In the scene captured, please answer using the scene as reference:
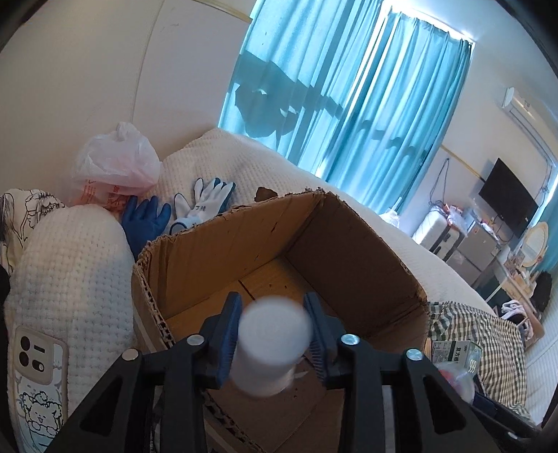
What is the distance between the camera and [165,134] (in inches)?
20.31

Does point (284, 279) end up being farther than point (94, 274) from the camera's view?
Yes

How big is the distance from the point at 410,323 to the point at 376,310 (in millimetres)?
59

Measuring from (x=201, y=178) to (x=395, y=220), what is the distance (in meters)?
1.95

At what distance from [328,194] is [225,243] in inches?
6.35

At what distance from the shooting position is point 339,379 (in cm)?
6.1

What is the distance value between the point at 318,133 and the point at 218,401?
1.75m

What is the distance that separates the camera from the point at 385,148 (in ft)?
5.90

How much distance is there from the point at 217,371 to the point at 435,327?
16.19 inches

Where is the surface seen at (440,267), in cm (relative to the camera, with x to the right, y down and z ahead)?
(45.7, 10.7, 49.9)

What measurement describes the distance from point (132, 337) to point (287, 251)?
0.858ft

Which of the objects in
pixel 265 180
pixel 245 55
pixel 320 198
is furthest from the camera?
pixel 245 55

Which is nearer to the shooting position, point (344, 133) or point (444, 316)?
point (444, 316)

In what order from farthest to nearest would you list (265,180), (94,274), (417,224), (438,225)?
(417,224) > (438,225) > (265,180) > (94,274)

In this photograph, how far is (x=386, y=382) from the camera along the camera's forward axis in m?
0.06

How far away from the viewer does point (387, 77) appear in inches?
58.14

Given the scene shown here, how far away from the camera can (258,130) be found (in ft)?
3.09

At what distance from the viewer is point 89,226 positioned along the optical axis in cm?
23.3

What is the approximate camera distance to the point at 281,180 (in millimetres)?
525

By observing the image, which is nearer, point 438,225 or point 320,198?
point 320,198

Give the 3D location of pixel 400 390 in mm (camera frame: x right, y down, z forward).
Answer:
(44, 57, 54)

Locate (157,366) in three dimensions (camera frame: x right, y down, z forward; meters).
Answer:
(-0.044, 0.050, 0.059)

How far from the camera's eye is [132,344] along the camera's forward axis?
0.559ft
